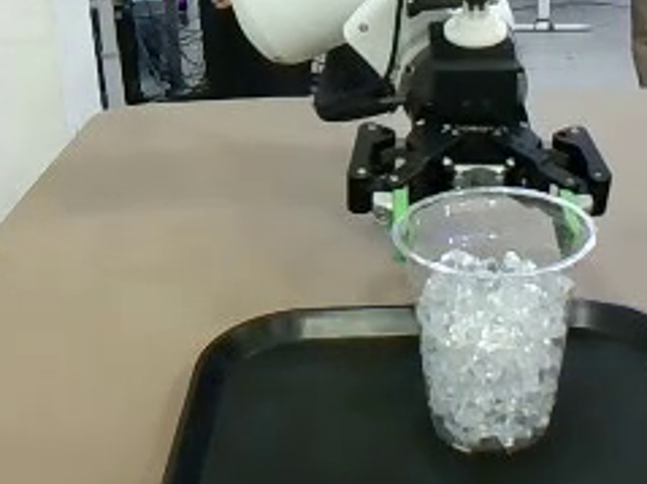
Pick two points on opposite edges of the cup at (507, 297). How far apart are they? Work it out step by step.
Actual size ≈ 11.6 cm
Opposite edges: (484, 188), (538, 437)
Size in the image = √((538 - 484)² + (437 - 188)²) = 255 px
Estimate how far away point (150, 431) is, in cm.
46.6
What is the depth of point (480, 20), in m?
0.558
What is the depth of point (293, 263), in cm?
63.2
